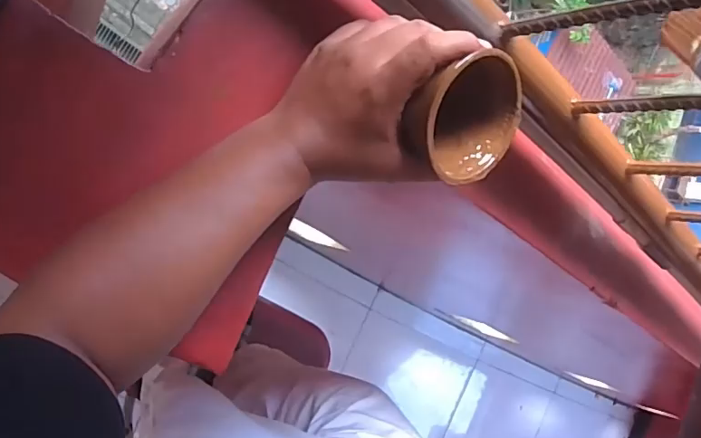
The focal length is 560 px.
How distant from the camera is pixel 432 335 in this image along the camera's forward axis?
2.096 metres

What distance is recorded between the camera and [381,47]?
328 mm

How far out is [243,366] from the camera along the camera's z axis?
1075 millimetres

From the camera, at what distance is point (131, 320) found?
0.927ft

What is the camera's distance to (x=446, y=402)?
7.386 ft

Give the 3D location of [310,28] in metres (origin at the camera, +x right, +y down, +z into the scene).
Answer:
(-0.034, -0.143, 0.407)

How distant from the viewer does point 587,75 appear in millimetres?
6377

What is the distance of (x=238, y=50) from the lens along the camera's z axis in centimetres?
38.4

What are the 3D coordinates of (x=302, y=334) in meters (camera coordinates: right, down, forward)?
(-0.122, 0.282, 1.354)

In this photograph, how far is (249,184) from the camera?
342mm

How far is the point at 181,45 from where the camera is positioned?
36.0 cm

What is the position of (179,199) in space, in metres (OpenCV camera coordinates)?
(-0.101, -0.010, 0.318)
